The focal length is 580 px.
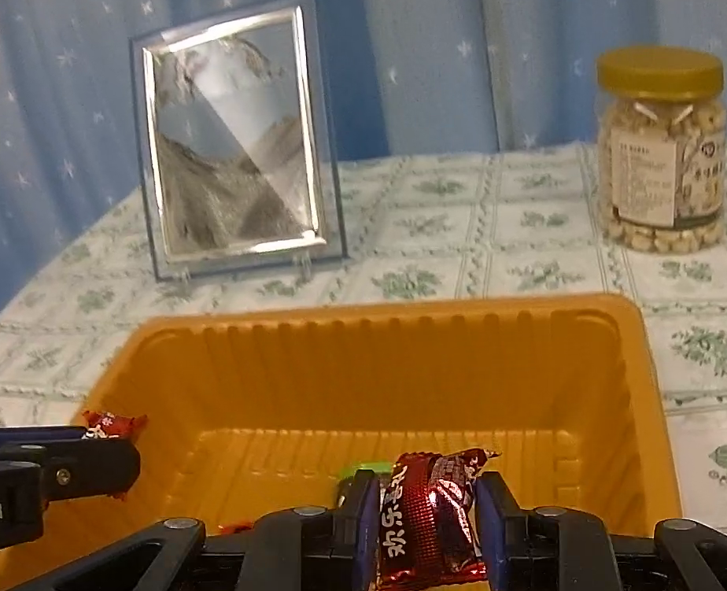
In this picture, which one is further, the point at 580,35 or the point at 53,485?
the point at 580,35

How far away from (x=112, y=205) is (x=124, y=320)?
0.46 m

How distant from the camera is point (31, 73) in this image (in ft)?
2.46

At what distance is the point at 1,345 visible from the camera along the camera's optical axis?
491mm

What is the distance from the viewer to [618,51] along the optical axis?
0.39 metres

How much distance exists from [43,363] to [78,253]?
0.21 m

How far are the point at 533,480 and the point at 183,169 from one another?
367 mm

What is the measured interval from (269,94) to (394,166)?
23.0cm

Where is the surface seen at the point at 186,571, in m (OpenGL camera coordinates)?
(-0.027, -0.040, -0.077)

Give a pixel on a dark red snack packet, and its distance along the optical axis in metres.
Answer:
[429,517], 0.126 metres

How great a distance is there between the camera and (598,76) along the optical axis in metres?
0.38

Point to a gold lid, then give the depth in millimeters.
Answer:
(661, 73), 334 millimeters

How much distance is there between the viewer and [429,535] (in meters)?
0.12

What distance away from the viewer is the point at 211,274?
487mm

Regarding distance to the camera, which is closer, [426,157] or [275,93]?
[275,93]

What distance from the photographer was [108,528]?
25.9cm

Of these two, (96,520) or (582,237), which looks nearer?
(96,520)

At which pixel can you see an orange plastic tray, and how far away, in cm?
[382, 324], 28.3 cm

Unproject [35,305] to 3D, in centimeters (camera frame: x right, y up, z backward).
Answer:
(-34.2, -0.4, -54.3)

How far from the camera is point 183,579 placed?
7.5 cm
